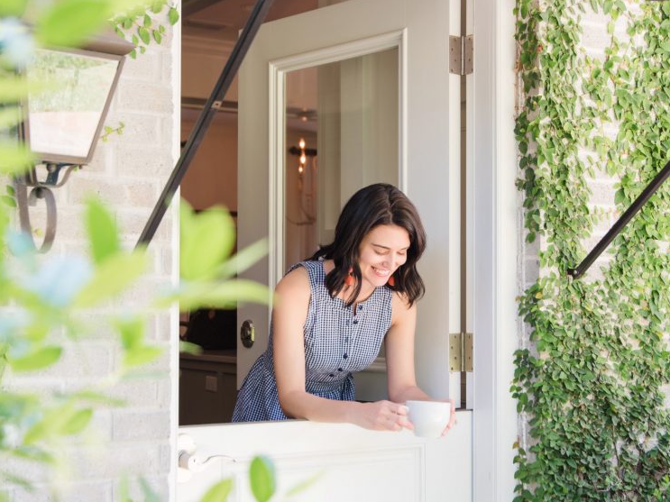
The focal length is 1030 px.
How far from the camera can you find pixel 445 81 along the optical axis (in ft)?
10.3

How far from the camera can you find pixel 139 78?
244 cm

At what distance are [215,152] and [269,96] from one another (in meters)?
5.92

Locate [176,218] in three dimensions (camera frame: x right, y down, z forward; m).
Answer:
(-0.39, -0.08, 2.51)

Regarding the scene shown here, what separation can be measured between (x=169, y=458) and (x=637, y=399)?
155 cm

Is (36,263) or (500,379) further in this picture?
(500,379)

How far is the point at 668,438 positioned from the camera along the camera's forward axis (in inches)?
128

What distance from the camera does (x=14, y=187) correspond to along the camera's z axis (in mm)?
2233

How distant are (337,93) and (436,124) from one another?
1.87ft

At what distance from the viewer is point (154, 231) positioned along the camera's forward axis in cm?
222

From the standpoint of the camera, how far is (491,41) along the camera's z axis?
3092 mm

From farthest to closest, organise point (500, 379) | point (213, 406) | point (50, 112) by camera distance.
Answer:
point (213, 406)
point (500, 379)
point (50, 112)

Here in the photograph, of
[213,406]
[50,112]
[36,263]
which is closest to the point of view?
[36,263]

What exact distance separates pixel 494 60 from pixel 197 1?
3.52 meters

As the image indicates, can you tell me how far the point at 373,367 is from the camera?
338 centimetres

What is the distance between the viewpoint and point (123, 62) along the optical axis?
1897 mm

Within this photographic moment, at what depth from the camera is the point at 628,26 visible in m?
3.30

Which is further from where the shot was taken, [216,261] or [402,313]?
[402,313]

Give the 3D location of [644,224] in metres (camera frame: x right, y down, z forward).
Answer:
(0.99, -0.08, 3.30)

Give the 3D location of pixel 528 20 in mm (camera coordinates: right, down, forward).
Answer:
(580, -690, 3097)

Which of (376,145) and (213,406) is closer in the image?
(376,145)

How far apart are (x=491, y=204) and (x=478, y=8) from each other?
1.97ft

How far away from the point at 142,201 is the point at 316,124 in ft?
4.75
